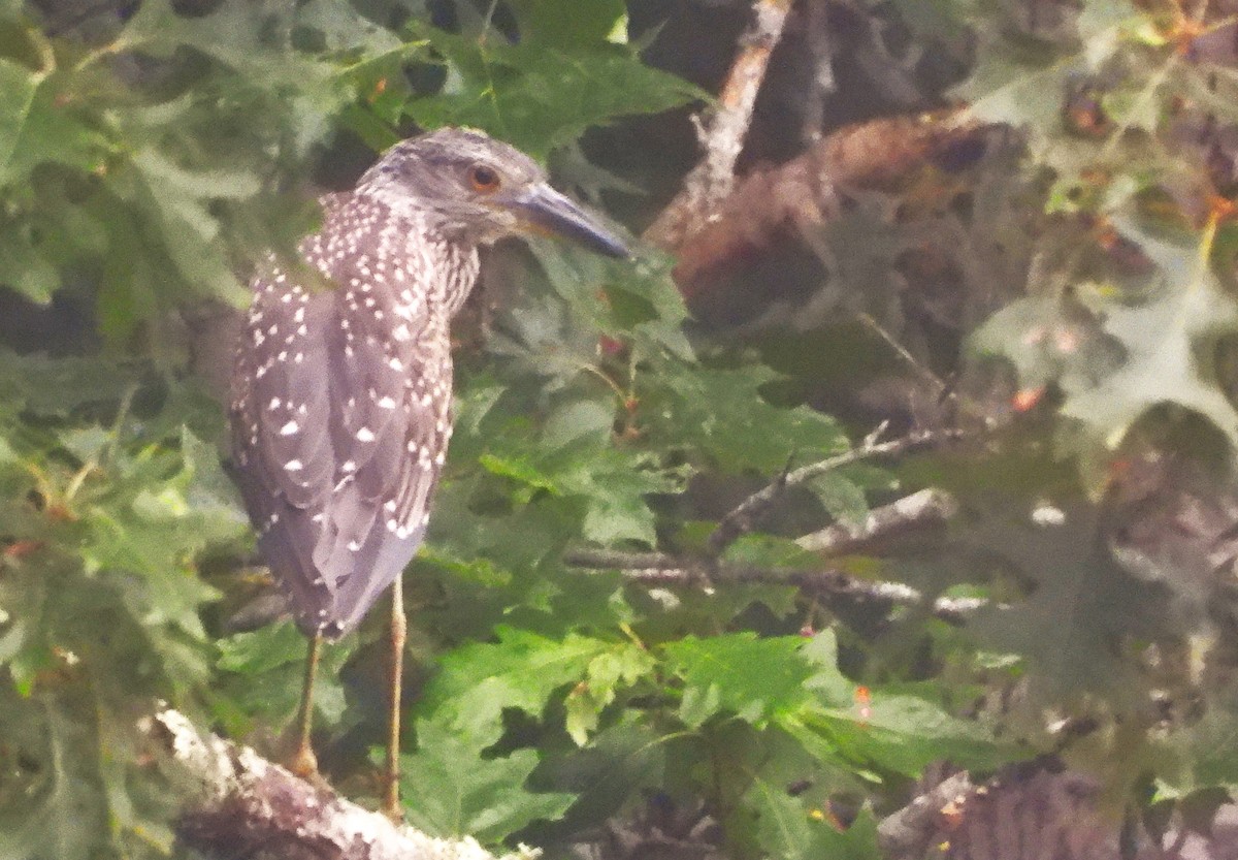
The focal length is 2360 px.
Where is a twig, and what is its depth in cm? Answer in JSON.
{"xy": [805, 580], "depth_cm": 152.8}
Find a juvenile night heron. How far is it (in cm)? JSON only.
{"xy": [373, 377], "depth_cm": 141.3}
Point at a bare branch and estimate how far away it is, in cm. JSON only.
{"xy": [810, 472], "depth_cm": 160.4}
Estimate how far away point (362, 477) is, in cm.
135.5
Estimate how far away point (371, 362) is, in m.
1.420
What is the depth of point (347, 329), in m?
1.438
